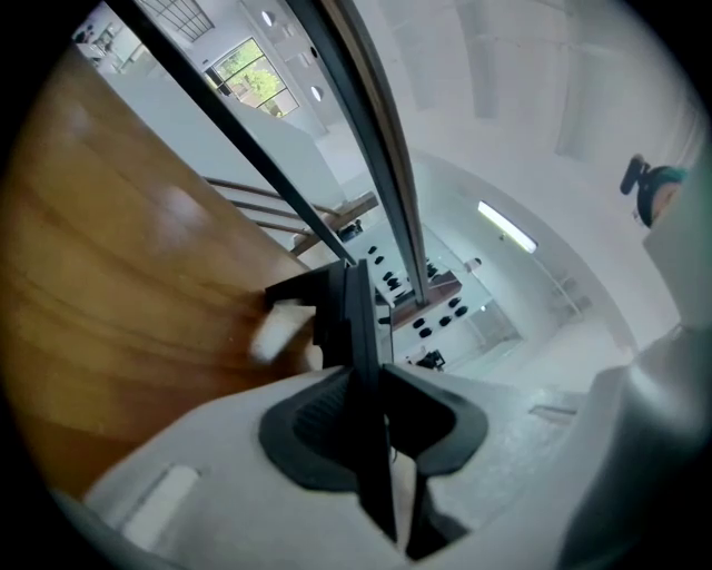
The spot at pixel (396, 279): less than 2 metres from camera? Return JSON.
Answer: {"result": false}
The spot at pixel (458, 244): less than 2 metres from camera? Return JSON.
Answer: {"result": false}
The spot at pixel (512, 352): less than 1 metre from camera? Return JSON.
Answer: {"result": false}
